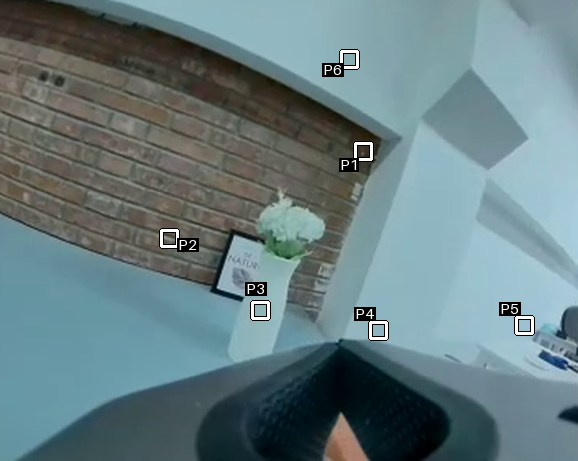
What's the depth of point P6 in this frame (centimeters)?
62.7
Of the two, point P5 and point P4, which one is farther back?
point P5
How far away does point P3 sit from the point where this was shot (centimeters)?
48.5
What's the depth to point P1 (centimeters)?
84.6
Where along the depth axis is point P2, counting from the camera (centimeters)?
75.2
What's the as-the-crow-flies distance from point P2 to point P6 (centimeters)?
76.2
